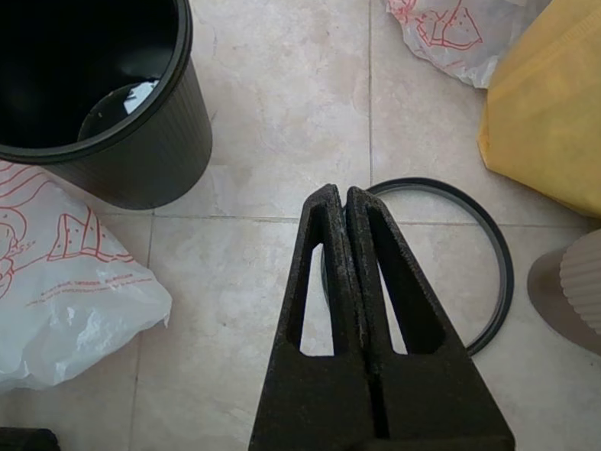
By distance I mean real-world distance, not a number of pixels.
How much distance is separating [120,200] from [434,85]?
0.465 m

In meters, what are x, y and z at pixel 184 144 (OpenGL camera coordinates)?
(-0.132, 0.091, -0.552)

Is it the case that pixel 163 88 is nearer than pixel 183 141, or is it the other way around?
pixel 163 88

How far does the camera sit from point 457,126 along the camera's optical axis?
699 millimetres

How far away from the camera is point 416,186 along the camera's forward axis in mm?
669

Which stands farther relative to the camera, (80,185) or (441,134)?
(441,134)

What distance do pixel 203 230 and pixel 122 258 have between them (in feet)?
0.416

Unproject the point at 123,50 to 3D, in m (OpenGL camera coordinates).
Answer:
(-0.242, 0.237, -0.663)

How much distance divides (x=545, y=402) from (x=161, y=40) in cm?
68.4

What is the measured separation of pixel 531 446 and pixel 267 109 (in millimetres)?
571

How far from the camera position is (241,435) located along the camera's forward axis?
619mm

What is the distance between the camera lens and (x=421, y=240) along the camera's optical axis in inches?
26.28

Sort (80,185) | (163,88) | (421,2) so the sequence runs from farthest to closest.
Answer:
(421,2) > (80,185) > (163,88)

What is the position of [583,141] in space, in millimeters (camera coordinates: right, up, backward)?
(313, 93, -535)

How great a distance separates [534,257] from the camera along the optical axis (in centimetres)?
66.4

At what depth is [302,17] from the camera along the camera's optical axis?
2.405 ft

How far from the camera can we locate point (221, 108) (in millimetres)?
709

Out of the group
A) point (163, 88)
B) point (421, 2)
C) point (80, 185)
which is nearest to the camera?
point (163, 88)

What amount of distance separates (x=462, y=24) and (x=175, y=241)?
488 millimetres

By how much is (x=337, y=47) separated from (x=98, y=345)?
518 millimetres

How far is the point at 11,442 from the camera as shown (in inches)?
20.61

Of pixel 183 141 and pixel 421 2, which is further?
pixel 421 2

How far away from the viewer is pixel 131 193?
578 millimetres
